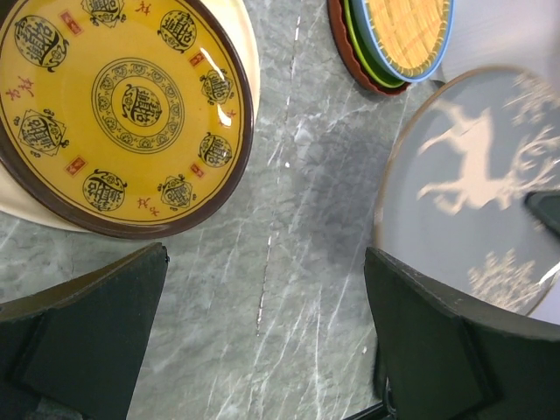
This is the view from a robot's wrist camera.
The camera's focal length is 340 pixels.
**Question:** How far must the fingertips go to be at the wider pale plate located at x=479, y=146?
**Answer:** 8.1 in

